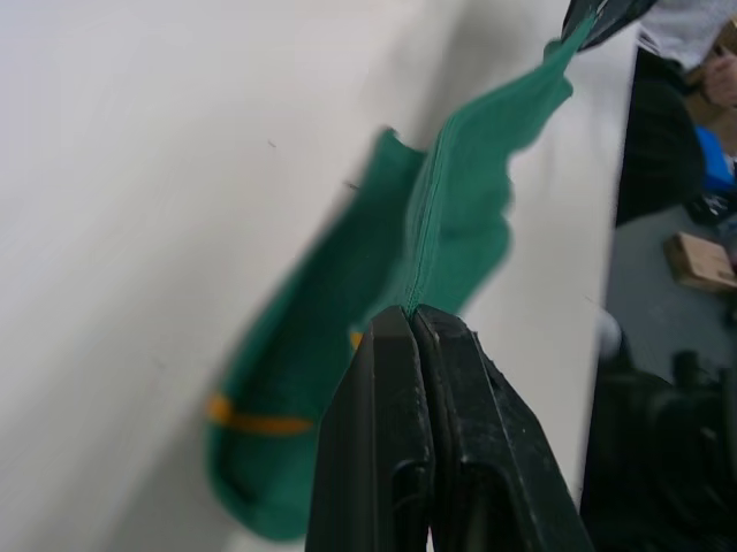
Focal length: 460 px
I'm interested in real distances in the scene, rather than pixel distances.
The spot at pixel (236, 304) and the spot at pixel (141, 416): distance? 52 mm
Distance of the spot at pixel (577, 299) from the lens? 259 mm
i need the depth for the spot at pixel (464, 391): 65 mm
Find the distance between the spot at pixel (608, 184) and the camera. 334 mm
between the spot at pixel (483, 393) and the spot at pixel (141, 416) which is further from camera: the spot at pixel (141, 416)
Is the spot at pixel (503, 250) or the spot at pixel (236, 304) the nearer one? the spot at pixel (236, 304)
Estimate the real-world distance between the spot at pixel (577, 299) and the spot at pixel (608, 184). 125 mm
